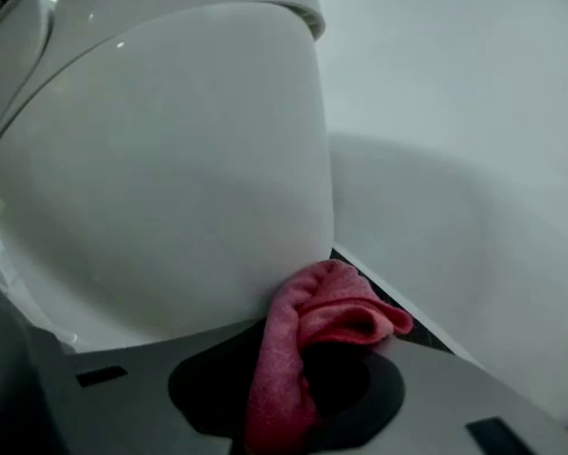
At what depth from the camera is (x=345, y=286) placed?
0.315ft

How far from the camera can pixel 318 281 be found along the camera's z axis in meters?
0.10

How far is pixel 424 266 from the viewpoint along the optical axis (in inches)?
7.42

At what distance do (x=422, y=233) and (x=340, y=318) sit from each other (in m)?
0.18

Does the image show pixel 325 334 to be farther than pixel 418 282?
No

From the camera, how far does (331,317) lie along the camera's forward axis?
77 mm

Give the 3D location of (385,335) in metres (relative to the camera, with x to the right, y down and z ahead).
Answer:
(0.047, 0.051, 0.066)

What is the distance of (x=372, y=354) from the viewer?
0.06 metres

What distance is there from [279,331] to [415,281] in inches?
9.17

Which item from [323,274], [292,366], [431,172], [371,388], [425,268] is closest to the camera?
[371,388]

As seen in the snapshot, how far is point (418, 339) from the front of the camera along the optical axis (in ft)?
0.69

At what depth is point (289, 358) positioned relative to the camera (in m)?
0.07

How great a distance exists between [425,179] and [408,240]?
0.09m

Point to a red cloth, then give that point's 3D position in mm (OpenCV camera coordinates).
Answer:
(326, 308), at (22, 41, 83)

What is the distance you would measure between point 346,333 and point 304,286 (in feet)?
0.13

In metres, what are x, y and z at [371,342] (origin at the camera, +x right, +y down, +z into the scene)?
(0.038, 0.050, 0.062)

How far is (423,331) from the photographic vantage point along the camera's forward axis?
204 mm

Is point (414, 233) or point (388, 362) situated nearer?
point (388, 362)
